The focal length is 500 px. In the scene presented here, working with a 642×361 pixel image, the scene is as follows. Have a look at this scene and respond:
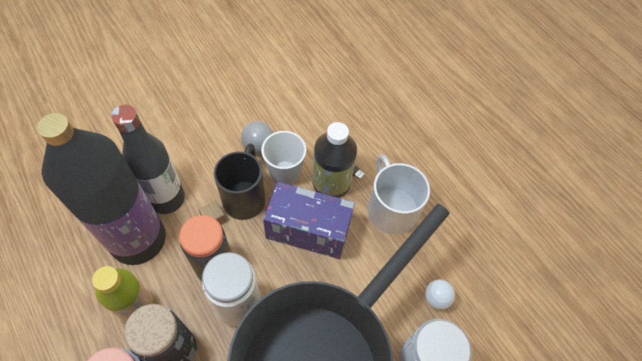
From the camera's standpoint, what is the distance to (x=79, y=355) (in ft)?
2.31

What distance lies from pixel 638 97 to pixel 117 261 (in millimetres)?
984

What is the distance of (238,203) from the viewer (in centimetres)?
75.9

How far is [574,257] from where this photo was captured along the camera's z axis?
2.641ft

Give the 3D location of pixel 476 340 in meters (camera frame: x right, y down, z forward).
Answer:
(0.228, 0.234, 0.736)

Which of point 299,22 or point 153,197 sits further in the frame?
point 299,22

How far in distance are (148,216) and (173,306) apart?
14.2 centimetres

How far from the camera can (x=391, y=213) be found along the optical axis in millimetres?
750

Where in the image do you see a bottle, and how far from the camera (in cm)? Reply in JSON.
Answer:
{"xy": [148, 162], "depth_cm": 68.3}

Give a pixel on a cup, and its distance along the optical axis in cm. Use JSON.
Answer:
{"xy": [284, 155], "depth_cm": 85.0}

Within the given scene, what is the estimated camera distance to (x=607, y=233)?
827 millimetres

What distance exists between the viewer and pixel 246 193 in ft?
2.41

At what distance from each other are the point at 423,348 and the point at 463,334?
56 millimetres

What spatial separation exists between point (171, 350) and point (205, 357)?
12.1 centimetres

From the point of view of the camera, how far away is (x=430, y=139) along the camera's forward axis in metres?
0.90

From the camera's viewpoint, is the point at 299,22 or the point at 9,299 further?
the point at 299,22

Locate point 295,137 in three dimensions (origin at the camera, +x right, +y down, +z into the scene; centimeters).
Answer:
(-4.1, -6.9, 80.4)

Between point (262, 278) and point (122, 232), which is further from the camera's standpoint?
point (262, 278)

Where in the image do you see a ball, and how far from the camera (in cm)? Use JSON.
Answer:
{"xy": [256, 135], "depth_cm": 82.6}

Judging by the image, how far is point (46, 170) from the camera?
0.56 meters
